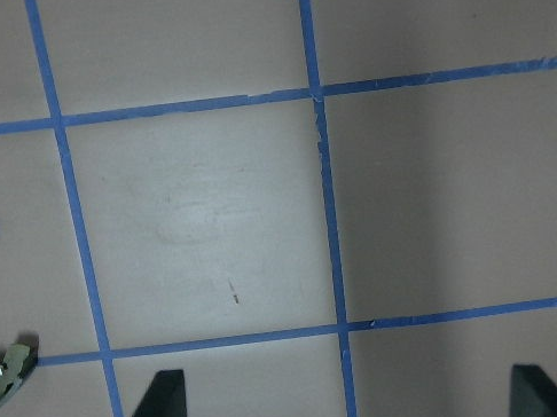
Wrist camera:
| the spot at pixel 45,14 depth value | 47.4 cm |
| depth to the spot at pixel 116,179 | 51.0 cm |
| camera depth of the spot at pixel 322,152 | 50.0 cm |
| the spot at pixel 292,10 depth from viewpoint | 46.8 cm |
